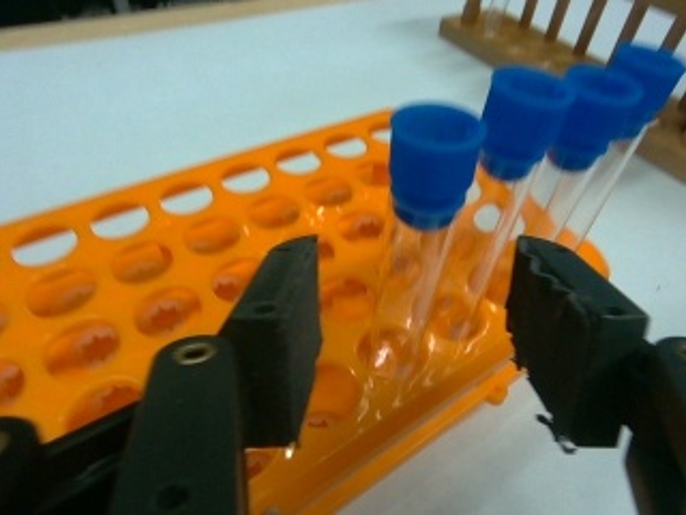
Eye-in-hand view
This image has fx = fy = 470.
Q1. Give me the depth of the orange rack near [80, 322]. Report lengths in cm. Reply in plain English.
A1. Looking through the camera, the orange rack near [80, 322] is about 13.2 centimetres away.

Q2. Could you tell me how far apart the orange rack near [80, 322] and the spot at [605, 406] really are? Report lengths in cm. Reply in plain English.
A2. The segment joining the orange rack near [80, 322] and the spot at [605, 406] has a length of 12.9 centimetres.

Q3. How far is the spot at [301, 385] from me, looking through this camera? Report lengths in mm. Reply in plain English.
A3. The spot at [301, 385] lies at roughly 83 millimetres from the camera.

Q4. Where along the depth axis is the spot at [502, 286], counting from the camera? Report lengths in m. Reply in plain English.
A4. The spot at [502, 286] sits 0.131 metres from the camera.

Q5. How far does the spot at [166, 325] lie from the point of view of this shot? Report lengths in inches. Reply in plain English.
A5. The range from the camera to the spot at [166, 325] is 5.3 inches.

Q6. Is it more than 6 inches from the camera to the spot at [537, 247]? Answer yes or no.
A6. no

